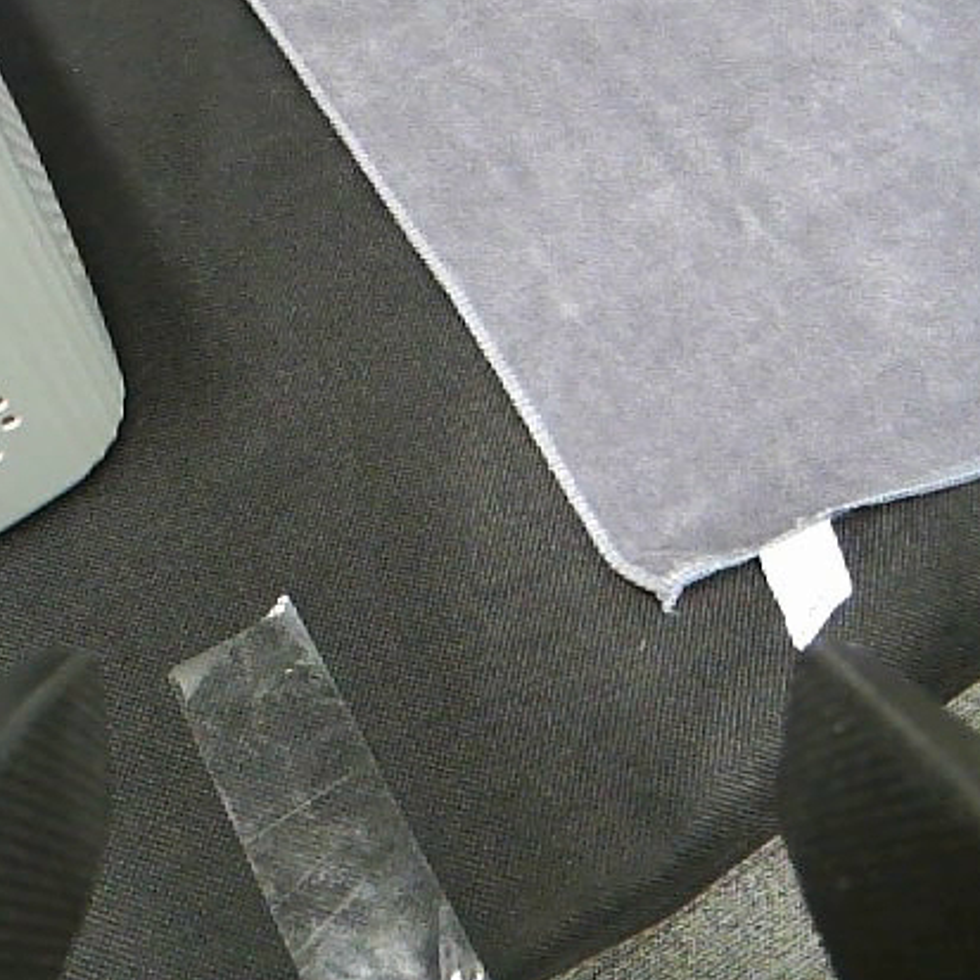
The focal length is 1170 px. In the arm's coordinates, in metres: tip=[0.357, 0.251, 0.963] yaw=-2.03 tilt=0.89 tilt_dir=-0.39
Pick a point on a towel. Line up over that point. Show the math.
Towel: pixel (758, 214)
Going straight down, the gripper lands at: (488, 961)
Gap right in the picture ≈ 0.104 m
Gap up in the picture ≈ 0.254 m
Picture right, in the arm's axes = (cos(yaw), sin(yaw)) = (cos(-2.03), sin(-2.03)) = (-0.443, -0.896)
Picture up, in the arm's axes = (-sin(yaw), cos(yaw)) = (0.896, -0.443)
Move = gap right * picture right + gap up * picture up = 0.104 * (-0.443, -0.896) + 0.254 * (0.896, -0.443) = (0.182, -0.206) m
New position = tip + move = (0.357, 0.251) + (0.182, -0.206) = (0.539, 0.045) m
Length of the move = sqrt(0.182^2 + (-0.206)^2) = 0.275 m
Lined up before moving (within 0.02 m)? 0.275 >= 0.02, so no
